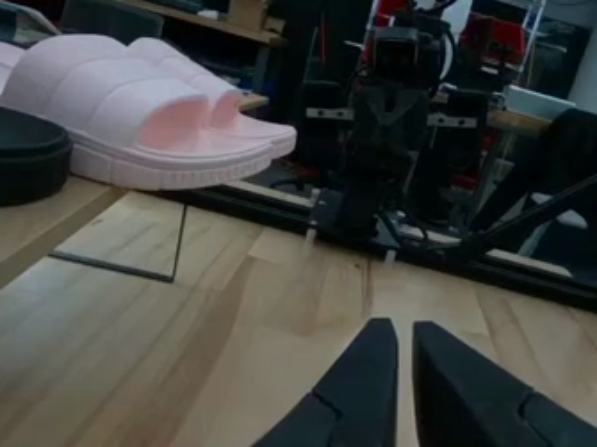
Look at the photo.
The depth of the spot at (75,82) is 12.5 inches.
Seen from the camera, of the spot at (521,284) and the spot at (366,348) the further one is the spot at (521,284).
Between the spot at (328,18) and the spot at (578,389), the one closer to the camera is the spot at (578,389).
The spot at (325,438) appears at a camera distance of 2.4 inches.
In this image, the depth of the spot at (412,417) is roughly 17.0 inches.
